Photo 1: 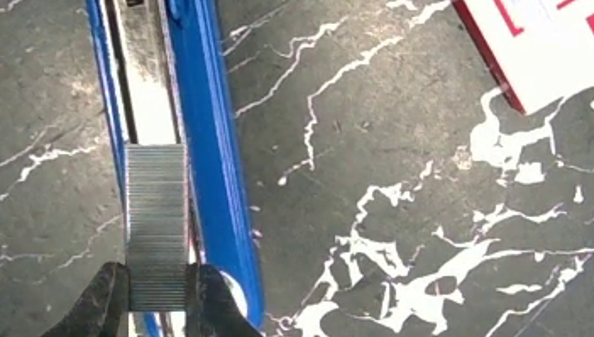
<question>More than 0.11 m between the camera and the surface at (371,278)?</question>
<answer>yes</answer>
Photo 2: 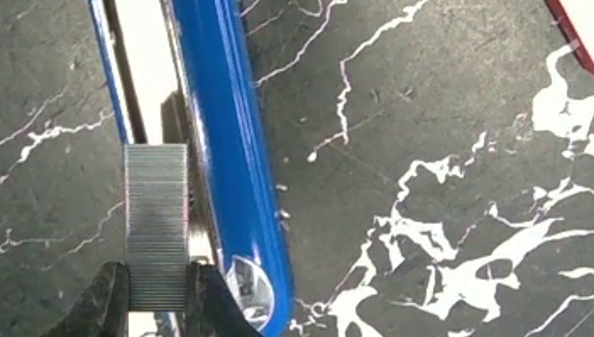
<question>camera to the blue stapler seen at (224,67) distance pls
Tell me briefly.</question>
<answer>Approximately 0.171 m.</answer>
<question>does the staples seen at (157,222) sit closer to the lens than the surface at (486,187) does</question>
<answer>yes</answer>
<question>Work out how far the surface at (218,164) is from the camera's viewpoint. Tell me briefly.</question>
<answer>Estimated at 0.179 m.</answer>
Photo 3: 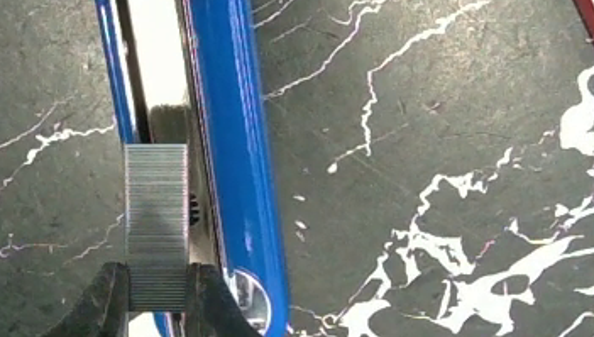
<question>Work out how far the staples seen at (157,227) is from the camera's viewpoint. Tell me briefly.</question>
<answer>Maybe 0.141 m.</answer>
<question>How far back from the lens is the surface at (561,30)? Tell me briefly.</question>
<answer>Estimated at 0.173 m.</answer>
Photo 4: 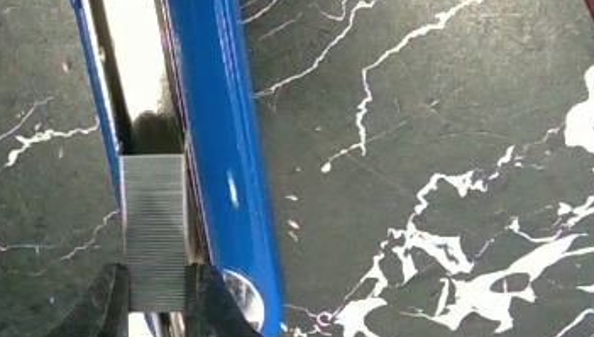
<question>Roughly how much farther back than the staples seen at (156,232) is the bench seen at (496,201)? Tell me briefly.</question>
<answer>About 0.042 m.</answer>
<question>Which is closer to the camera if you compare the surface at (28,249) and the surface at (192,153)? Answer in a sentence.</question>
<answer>The surface at (192,153) is closer to the camera.</answer>
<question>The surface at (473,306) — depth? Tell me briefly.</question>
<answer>Estimated at 0.198 m.</answer>
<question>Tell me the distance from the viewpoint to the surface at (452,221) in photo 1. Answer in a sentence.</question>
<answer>It's 0.222 m away.</answer>
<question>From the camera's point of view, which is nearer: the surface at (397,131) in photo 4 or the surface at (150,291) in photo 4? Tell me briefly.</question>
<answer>The surface at (150,291) in photo 4, it seems.</answer>
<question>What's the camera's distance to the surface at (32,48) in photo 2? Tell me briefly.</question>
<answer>Looks like 0.181 m.</answer>
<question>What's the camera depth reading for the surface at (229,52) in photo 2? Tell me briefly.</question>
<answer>About 0.172 m from the camera.</answer>
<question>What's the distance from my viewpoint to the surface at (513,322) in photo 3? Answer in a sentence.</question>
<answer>The camera is 0.205 m from the surface at (513,322) in photo 3.</answer>
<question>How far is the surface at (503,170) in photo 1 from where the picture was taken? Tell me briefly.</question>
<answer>0.218 m from the camera.</answer>
